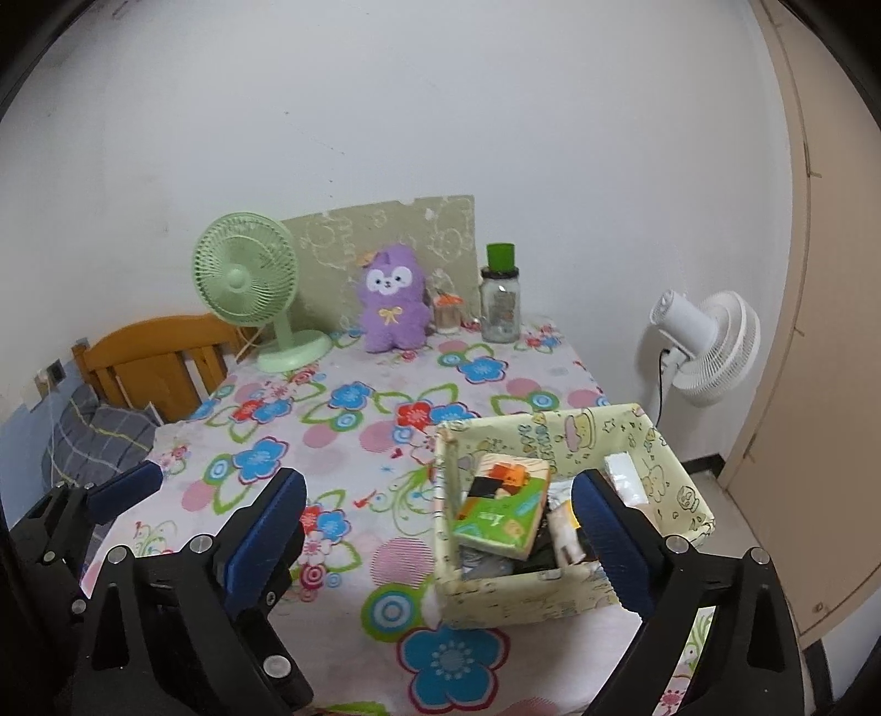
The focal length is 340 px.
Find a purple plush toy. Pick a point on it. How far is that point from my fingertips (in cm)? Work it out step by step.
Where the fingertips would meet: at (440, 471), depth ~ 12.9 cm
Purple plush toy: at (392, 300), depth ~ 62.7 cm
Forward = object depth - fingertip depth = 62.7 - 12.9 = 49.8 cm
Right of the fingertips ~ -8.6 cm
Down from the fingertips ~ -18.1 cm
Distance = sqrt(forward**2 + right**2 + down**2) = sqrt(49.8**2 + (-8.6)**2 + (-18.1)**2) = 53.7 cm
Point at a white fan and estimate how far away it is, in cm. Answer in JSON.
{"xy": [705, 345], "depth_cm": 57.4}
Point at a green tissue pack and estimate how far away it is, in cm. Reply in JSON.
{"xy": [504, 510], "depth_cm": 21.2}
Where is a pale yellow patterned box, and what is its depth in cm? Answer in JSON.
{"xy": [551, 595], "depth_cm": 16.5}
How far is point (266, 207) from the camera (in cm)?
62.8
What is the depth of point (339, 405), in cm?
50.7
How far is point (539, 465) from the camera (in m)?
0.234
